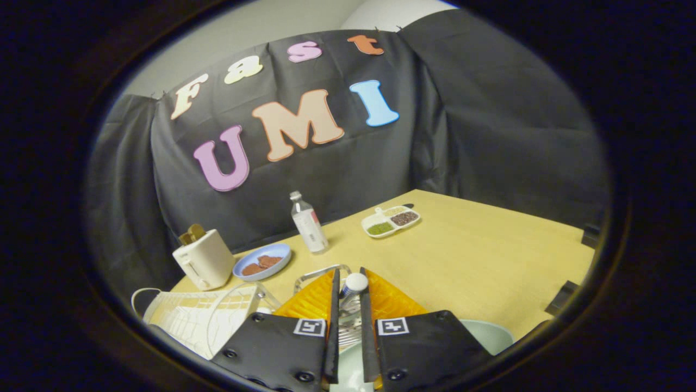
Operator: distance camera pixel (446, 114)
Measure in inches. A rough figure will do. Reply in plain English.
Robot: It's 28 inches away.
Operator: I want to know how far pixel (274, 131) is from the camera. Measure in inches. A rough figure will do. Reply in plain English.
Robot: Somewhere near 26 inches.
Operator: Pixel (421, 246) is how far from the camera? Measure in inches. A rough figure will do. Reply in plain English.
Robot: About 13 inches.
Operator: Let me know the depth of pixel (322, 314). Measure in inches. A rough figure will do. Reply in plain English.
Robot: That's 3 inches.
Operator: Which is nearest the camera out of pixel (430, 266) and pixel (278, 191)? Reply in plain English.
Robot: Pixel (430, 266) is in front.
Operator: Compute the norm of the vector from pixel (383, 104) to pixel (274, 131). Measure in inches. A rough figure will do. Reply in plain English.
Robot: My estimate is 20 inches.
